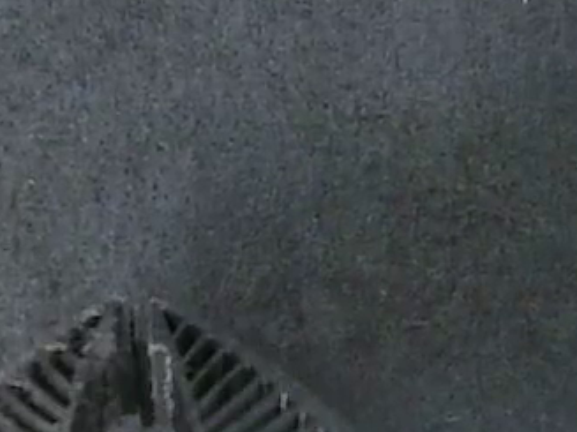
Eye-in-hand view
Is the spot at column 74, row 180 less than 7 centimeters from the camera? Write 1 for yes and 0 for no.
0
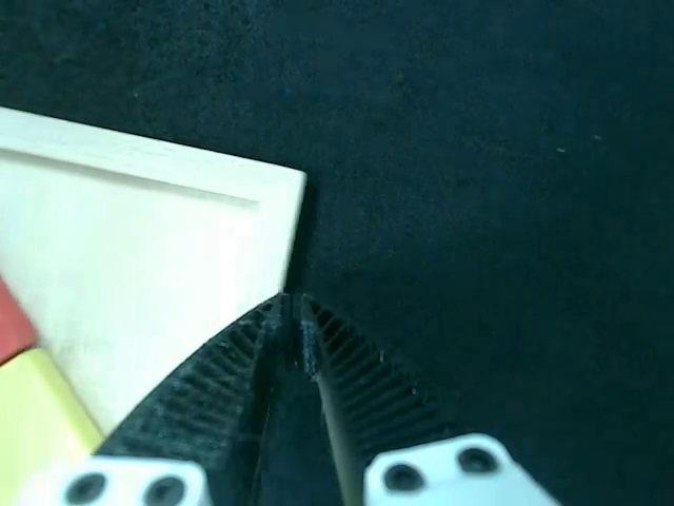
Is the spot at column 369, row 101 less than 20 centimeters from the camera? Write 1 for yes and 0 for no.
1
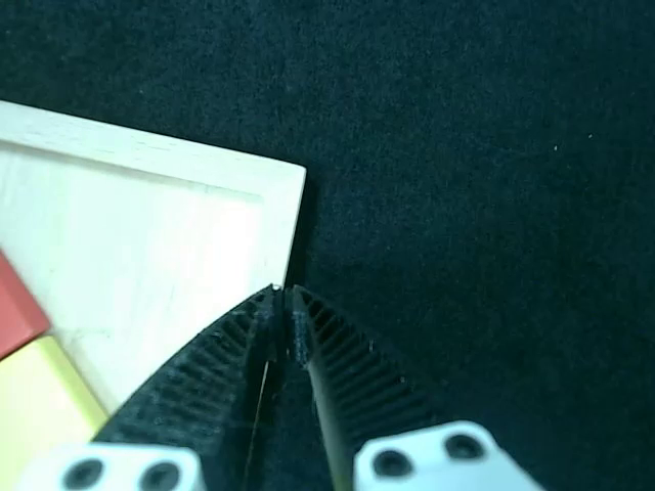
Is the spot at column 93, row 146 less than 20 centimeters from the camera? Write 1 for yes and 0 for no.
1
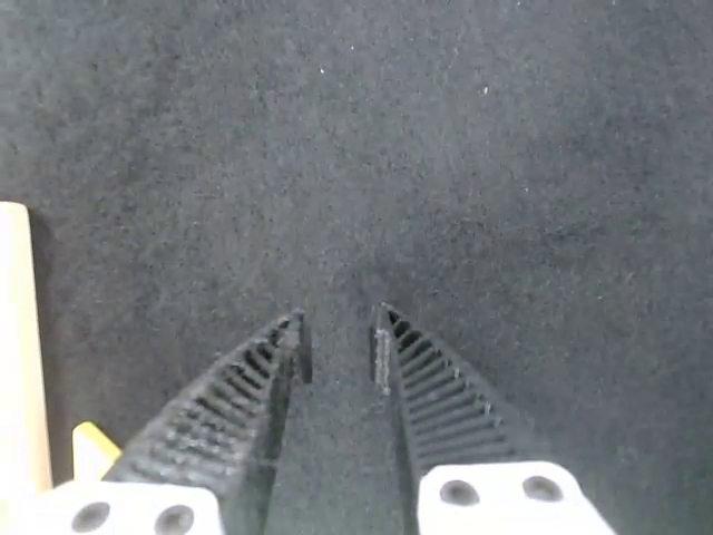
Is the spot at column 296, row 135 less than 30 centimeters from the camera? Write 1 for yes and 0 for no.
1
